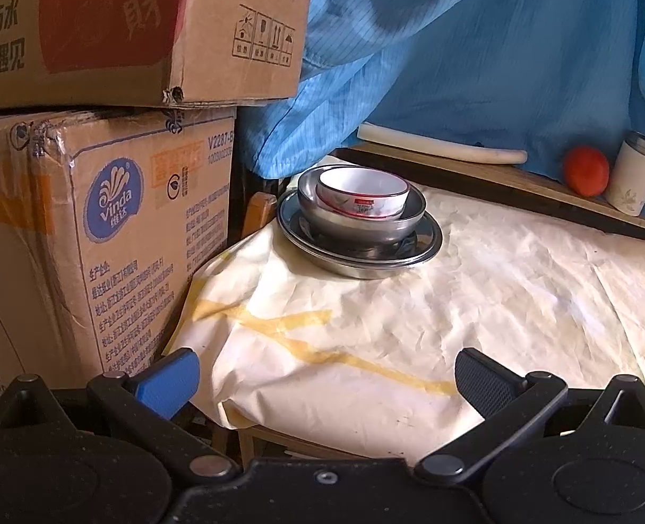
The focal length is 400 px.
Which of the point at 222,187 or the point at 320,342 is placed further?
the point at 222,187

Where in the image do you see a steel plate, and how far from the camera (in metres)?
[362,261], 0.331 metres

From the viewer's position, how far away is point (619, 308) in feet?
1.189

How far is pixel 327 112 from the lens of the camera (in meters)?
0.416

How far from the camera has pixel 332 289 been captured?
1.112 ft

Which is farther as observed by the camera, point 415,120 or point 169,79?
point 415,120

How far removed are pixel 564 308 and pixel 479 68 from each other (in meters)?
0.325

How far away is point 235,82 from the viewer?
0.633 ft

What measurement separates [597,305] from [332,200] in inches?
12.34

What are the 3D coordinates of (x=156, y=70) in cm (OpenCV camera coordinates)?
(-7.0, -8.0, 14.4)

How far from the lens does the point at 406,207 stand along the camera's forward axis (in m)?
0.375

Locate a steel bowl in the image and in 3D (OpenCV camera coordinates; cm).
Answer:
(361, 217), at (3.5, -3.9, 35.1)

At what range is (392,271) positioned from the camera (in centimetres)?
36.1

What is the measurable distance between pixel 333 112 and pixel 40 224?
1.115 ft

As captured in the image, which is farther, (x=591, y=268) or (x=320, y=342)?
(x=591, y=268)

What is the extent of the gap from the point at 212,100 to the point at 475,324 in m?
0.271

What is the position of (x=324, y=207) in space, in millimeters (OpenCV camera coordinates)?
(2, -49, 358)

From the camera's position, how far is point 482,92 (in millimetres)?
474

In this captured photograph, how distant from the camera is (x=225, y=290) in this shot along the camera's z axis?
0.270 meters

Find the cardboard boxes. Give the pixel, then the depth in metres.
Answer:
(58, 220), 0.146 metres
